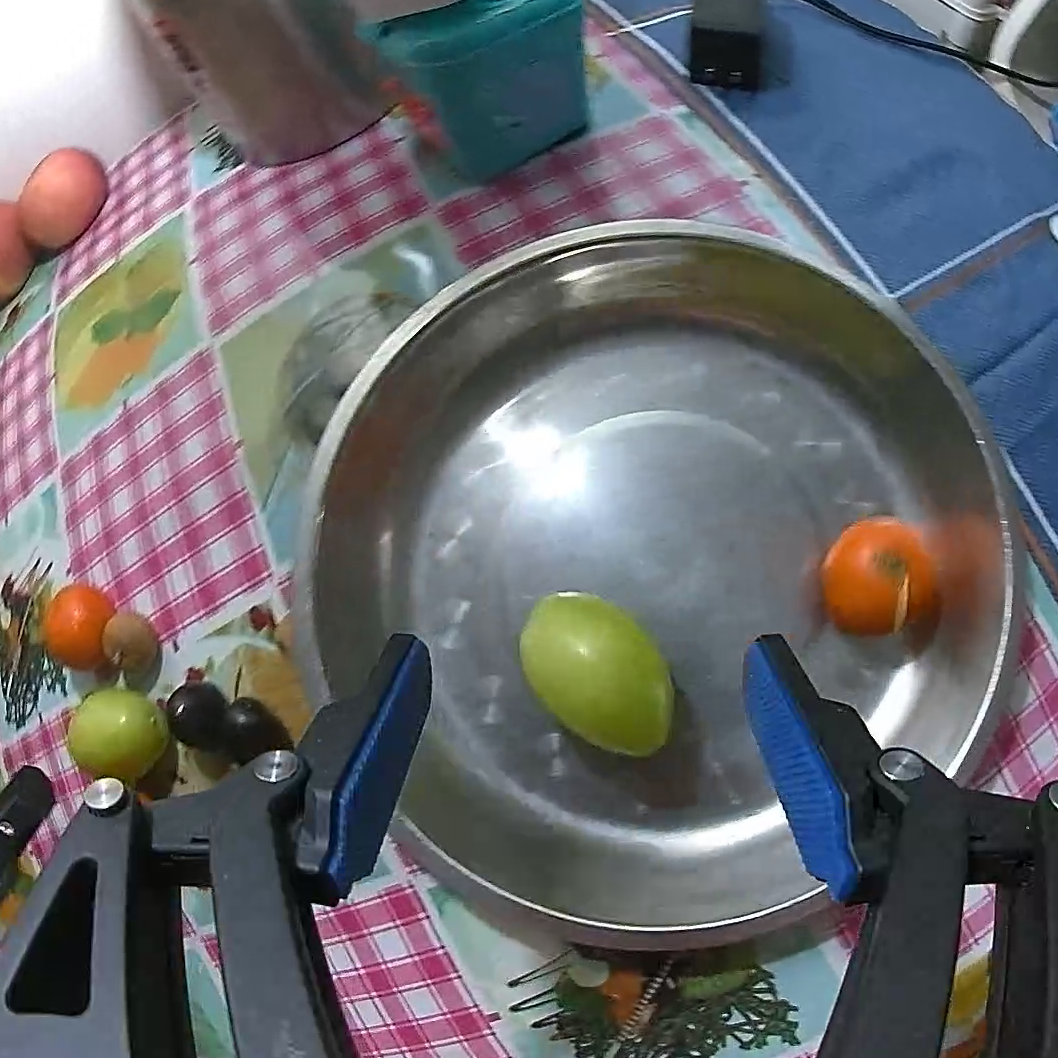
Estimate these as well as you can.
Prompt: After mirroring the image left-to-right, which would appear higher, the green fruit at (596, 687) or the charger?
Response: The charger

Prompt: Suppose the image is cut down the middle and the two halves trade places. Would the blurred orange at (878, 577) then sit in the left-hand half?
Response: Yes

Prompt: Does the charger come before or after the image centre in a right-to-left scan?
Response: Before

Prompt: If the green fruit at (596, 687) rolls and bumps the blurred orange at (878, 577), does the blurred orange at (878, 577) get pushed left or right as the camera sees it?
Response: Right

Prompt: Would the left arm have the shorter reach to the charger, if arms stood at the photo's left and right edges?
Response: No

